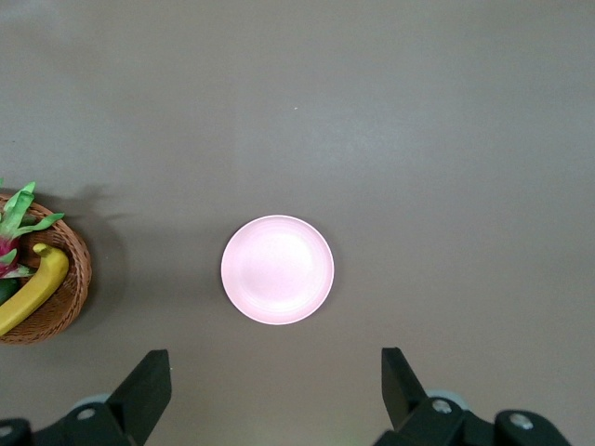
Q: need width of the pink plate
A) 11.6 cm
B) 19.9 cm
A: B
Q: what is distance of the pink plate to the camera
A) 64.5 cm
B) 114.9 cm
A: A
